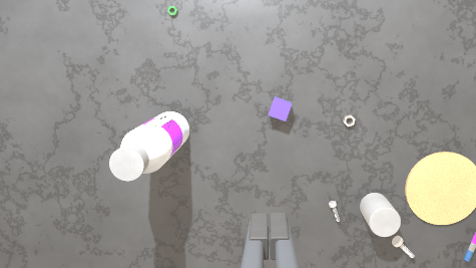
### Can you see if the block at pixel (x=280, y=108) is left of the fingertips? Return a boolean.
false

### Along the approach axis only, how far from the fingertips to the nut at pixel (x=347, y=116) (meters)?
roughly 0.257 meters

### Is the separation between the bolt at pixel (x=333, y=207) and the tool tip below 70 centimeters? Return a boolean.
true

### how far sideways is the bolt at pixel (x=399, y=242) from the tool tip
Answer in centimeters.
right: 16.8 centimeters

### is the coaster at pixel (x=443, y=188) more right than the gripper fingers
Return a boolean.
true

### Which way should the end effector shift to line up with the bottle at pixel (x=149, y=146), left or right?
left

